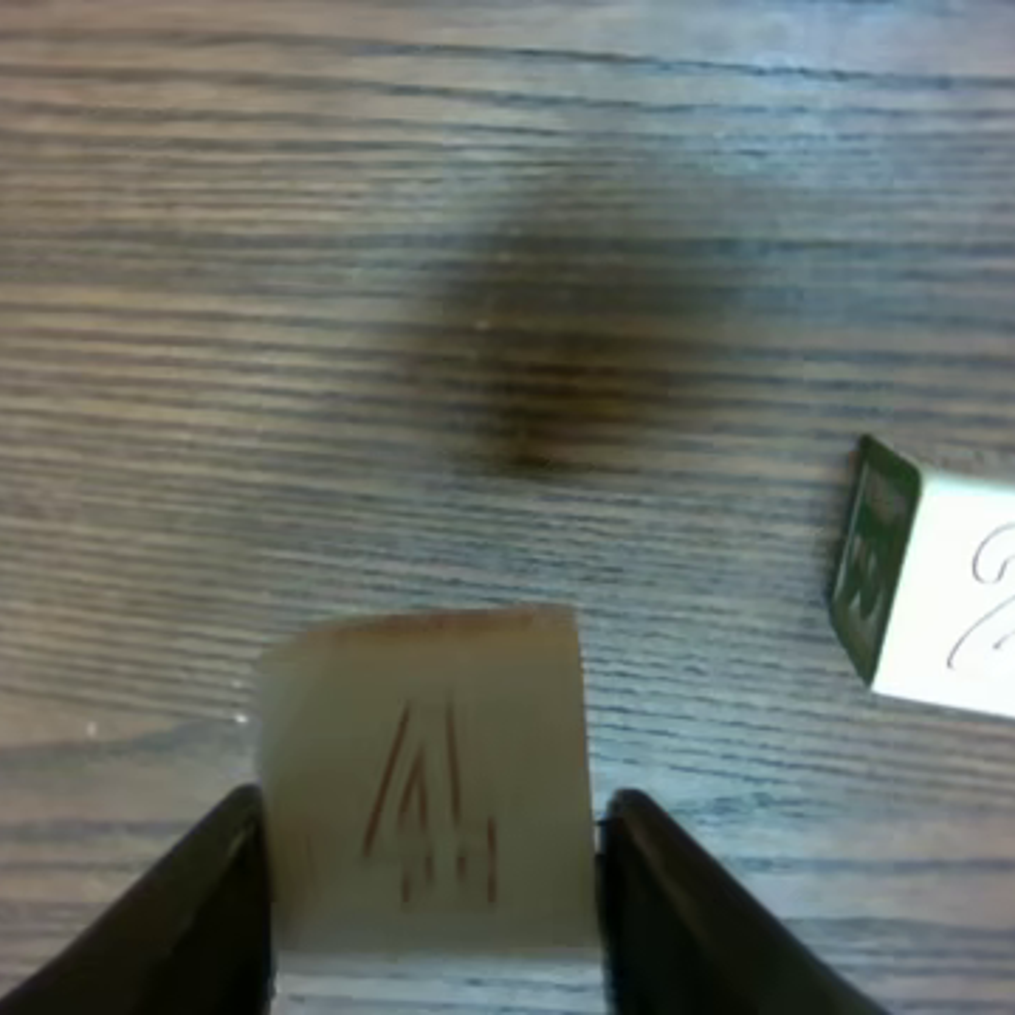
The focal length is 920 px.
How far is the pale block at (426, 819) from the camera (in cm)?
8.8
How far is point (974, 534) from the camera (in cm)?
11.0
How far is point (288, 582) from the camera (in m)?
0.165
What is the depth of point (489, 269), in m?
0.144
